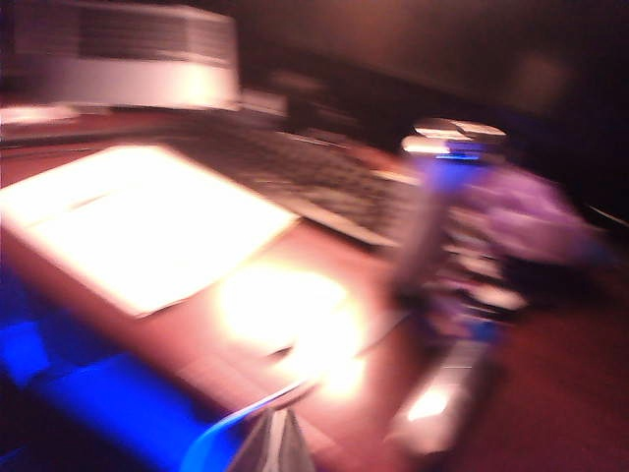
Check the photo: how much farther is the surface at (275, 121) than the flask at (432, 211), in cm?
33.7 centimetres
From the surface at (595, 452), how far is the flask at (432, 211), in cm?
26.1 centimetres
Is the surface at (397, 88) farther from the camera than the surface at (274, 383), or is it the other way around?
the surface at (397, 88)
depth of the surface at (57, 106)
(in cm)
81.0 centimetres
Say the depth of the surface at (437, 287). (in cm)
54.7 centimetres
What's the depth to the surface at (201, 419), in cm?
41.6 centimetres
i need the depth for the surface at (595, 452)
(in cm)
39.7 centimetres
